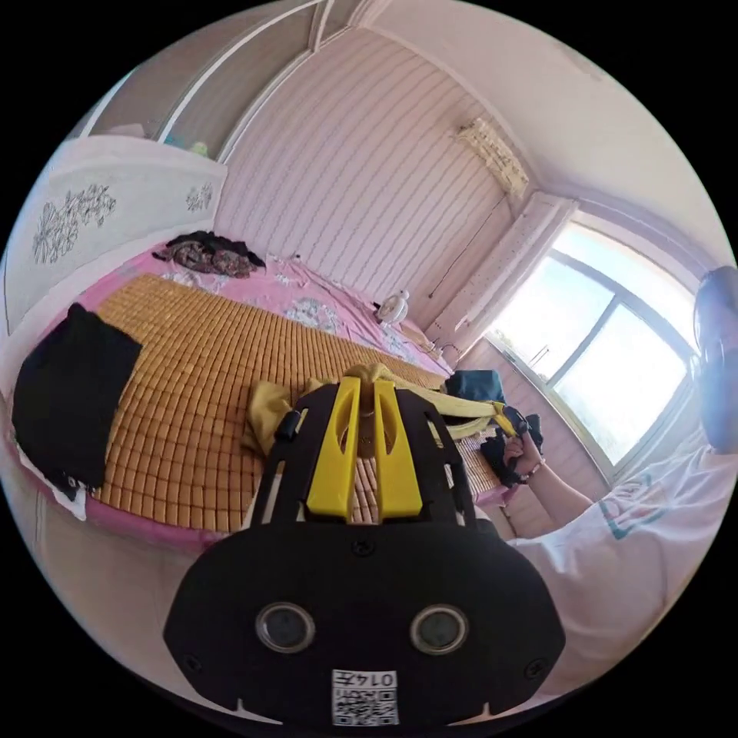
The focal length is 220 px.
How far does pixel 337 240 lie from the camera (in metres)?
1.774

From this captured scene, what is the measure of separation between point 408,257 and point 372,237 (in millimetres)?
441

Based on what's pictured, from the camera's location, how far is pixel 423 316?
2571mm

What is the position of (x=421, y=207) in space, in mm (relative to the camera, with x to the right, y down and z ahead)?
(494, -1660, 1697)

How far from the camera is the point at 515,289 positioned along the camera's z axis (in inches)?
72.38

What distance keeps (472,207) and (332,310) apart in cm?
196.6

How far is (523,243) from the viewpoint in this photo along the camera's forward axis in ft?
5.793

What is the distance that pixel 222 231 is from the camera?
4.563 ft

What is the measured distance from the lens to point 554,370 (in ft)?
5.294

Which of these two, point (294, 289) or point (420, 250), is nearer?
point (294, 289)

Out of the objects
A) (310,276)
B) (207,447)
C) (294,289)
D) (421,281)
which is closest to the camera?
(207,447)

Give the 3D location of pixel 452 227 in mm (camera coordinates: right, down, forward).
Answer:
(866, -1596, 1885)

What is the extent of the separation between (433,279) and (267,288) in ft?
6.145

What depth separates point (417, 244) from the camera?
1.966m

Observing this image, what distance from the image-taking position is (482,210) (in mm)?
1773

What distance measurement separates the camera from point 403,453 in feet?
0.256

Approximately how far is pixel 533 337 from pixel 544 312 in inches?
12.27

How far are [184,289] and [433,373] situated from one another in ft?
4.943

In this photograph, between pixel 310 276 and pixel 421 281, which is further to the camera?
pixel 421 281

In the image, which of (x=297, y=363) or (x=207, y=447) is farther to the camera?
(x=297, y=363)

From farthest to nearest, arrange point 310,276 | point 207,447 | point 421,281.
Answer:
point 421,281 → point 310,276 → point 207,447

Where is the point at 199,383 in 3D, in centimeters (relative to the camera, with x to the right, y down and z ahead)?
(-44.0, 1.5, 45.3)

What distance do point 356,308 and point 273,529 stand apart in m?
1.654
